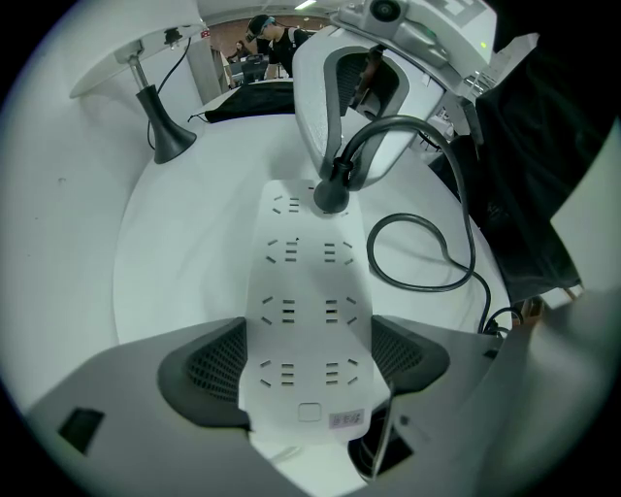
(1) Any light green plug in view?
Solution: no
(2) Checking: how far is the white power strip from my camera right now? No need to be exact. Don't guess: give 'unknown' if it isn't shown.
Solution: It's about 102 mm away.
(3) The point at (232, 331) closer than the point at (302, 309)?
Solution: yes
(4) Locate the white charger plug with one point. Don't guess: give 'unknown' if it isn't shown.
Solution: unknown
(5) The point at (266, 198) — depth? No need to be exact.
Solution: The point at (266, 198) sits about 122 mm away.
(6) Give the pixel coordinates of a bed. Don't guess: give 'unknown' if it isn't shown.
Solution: unknown
